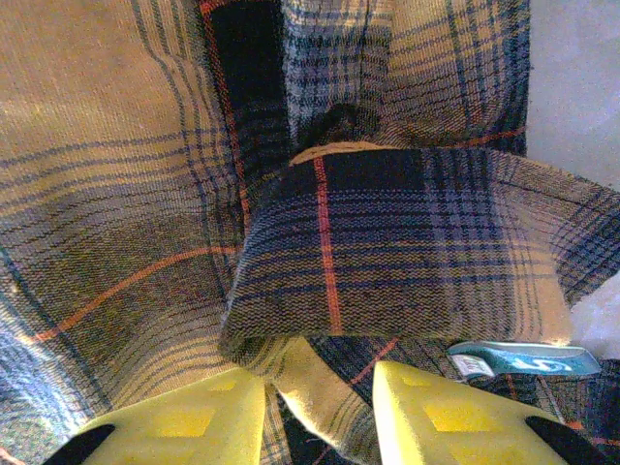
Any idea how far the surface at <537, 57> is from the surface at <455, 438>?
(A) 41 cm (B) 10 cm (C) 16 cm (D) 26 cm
B
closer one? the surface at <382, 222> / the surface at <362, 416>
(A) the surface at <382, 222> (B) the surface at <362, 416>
A
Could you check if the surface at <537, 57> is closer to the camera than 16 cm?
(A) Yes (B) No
A
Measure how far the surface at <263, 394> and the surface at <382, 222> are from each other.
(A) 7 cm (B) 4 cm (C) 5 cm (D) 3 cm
C
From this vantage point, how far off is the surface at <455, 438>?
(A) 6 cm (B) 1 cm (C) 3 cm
A
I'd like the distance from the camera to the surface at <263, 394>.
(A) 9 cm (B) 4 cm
A
